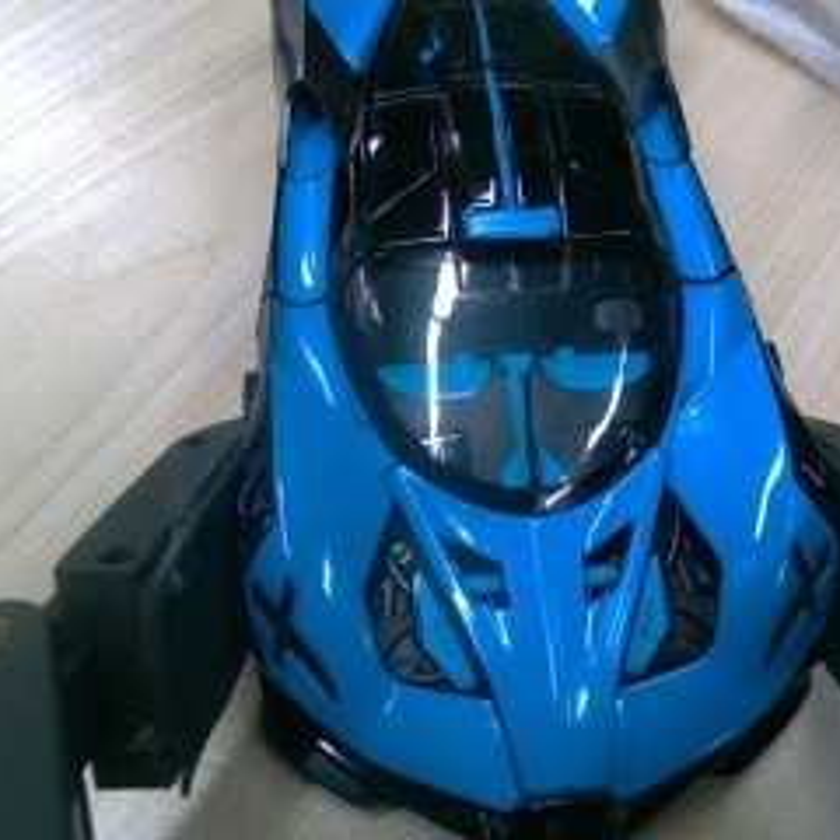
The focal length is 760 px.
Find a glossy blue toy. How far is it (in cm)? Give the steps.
Pixel: (537, 519)
Edges: (250, 418), (799, 418)
Apparent size = 799 - 250 = 549 px
Real size ~ 5.9 cm
Depth = focal length * real size / apparent size = 760 * 5.9 / 549 = 8.2 cm
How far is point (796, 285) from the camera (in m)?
0.13
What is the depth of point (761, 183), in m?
0.14
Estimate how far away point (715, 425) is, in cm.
8.1
